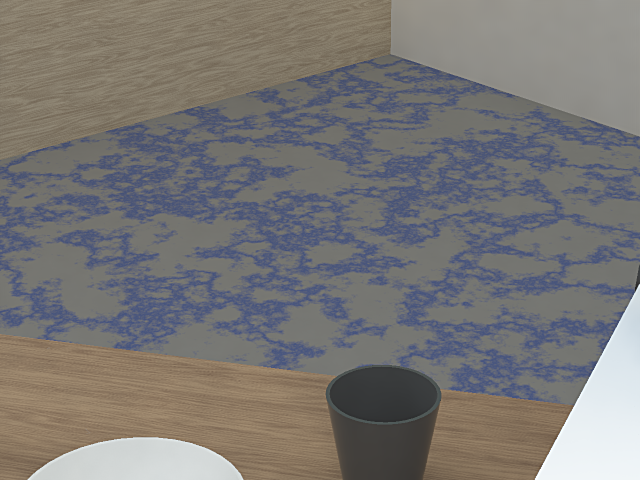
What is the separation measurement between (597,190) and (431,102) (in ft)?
2.37

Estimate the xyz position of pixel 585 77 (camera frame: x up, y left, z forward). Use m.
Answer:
(0.429, -0.701, 3.788)

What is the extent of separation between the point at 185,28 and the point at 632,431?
335.7 centimetres

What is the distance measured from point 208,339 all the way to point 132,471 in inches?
64.99

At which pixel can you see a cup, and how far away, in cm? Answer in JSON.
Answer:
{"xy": [383, 403], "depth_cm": 110.7}

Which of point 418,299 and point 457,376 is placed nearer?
point 457,376

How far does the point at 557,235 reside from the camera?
10.330 ft

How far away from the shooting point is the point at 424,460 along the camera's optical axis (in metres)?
1.07

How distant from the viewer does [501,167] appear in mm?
3515

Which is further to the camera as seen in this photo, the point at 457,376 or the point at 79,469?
the point at 457,376

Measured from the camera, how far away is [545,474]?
54.4 cm

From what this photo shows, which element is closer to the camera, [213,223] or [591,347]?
[591,347]

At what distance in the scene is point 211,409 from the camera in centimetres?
119.3

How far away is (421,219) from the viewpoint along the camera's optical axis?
323.3cm

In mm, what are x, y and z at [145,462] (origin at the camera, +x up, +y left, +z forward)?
(-168, 132, 1083)

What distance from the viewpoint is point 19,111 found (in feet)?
11.74

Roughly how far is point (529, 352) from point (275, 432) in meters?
1.57

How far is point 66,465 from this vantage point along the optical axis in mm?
1065
